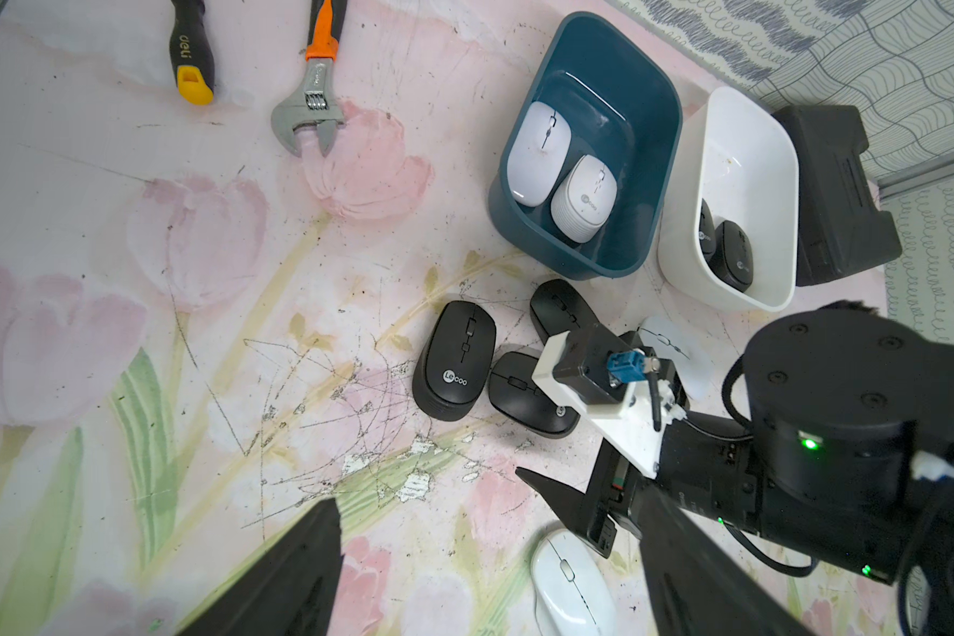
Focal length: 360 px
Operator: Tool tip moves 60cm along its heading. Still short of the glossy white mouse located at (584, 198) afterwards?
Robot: Nope.
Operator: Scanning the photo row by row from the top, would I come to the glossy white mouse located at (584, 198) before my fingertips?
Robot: Yep.
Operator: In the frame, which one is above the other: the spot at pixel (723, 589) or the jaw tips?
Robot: The jaw tips.
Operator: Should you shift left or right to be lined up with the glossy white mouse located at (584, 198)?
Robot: Right.
